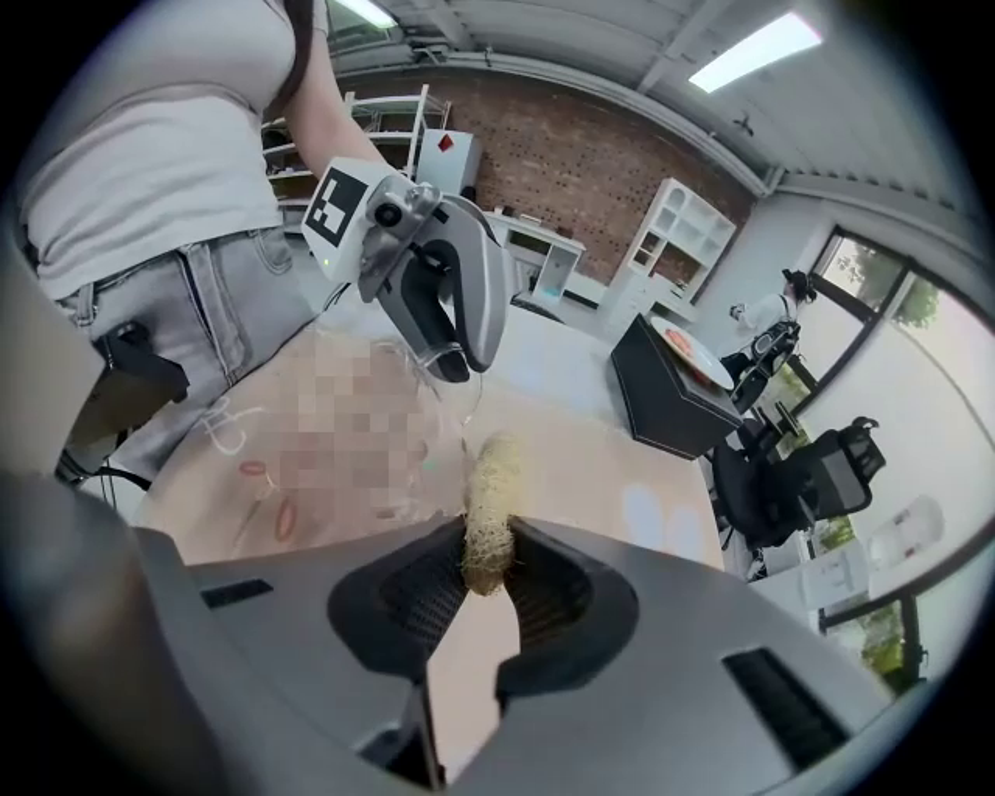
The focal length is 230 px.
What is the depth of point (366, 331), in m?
0.28
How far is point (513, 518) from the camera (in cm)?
10.4
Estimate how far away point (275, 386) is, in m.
0.19
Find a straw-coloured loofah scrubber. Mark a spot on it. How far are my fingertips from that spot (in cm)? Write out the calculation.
Where the fingertips would meet: at (477, 513), depth: about 10.7 cm
Straw-coloured loofah scrubber: at (495, 482), depth: about 11.8 cm
Ahead = object depth - fingertip depth = 11.8 - 10.7 = 1.1 cm
Right of the fingertips: about 0.9 cm
Down from the fingertips: about -1.2 cm
Total distance = sqrt(ahead^2 + right^2 + down^2) = sqrt(1.1^2 + 0.9^2 + (-1.2)^2) = 1.9 cm
